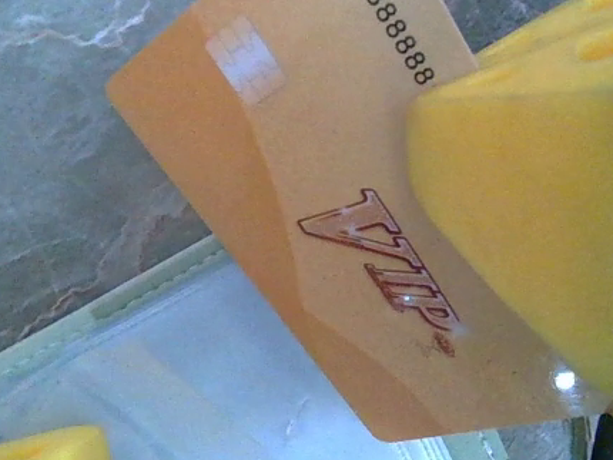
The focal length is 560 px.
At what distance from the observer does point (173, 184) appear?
0.104 metres

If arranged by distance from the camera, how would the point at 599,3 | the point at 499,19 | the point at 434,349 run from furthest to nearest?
the point at 499,19 > the point at 434,349 > the point at 599,3

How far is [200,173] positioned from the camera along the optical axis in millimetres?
92

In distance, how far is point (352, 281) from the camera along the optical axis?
0.303 ft

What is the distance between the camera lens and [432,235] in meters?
0.081

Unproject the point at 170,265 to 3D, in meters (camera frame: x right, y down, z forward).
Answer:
(-0.025, 0.007, 0.106)

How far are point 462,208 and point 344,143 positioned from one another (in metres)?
0.021

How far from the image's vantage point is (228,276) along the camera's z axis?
10.8 cm

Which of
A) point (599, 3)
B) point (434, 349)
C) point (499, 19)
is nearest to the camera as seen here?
point (599, 3)

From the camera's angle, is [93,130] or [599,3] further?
[93,130]

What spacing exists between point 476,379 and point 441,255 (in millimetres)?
25

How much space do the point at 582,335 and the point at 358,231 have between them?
0.038 metres

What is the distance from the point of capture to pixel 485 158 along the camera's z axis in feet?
0.195

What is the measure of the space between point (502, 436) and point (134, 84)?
117 millimetres

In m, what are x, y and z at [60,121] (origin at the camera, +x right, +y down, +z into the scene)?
(-0.041, -0.018, 0.097)

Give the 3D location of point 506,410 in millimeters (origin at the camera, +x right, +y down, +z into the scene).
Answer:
(34, 31, 94)

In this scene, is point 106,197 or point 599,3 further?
point 106,197

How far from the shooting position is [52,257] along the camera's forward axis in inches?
3.98

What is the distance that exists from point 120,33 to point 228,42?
3.0 cm

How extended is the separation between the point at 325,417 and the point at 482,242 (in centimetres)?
6.8

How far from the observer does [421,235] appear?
82 mm

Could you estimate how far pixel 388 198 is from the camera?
0.081 metres

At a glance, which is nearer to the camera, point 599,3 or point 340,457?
point 599,3
